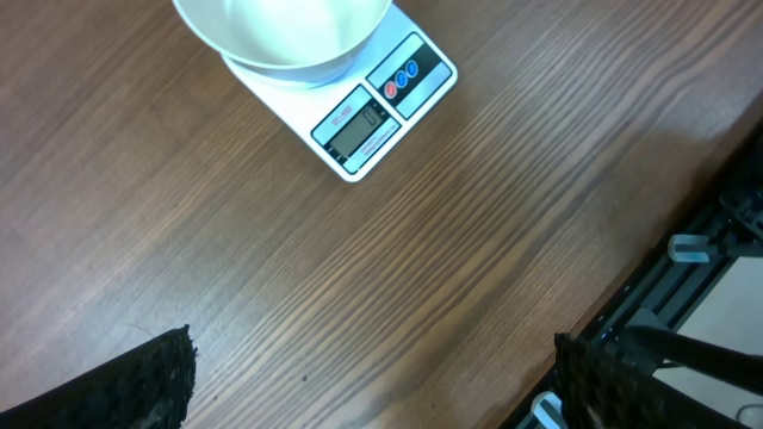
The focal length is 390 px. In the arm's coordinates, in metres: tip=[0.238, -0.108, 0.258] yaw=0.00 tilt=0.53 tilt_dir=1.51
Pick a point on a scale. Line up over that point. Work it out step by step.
Scale: at (353, 114)
Going straight down, the gripper lands at: (370, 271)
Error right in the picture ≈ -0.018 m
Error up in the picture ≈ 0.144 m
Picture right, in the arm's axes = (cos(yaw), sin(yaw)) = (cos(0.00), sin(0.00)) = (1.000, 0.000)
Picture up, in the arm's axes = (-sin(yaw), cos(yaw)) = (0.000, 1.000)
Move = error right × picture right + error up × picture up = -0.018 × (1.000, 0.000) + 0.144 × (0.000, 1.000) = (-0.018, 0.144) m
New position = tip + move = (0.238, -0.108) + (-0.018, 0.144) = (0.220, 0.036) m
Distance to move = √((-0.018)² + 0.144²) = 0.145 m
Lined up before the move (within 0.02 m)? 0.145 ≥ 0.02, so no
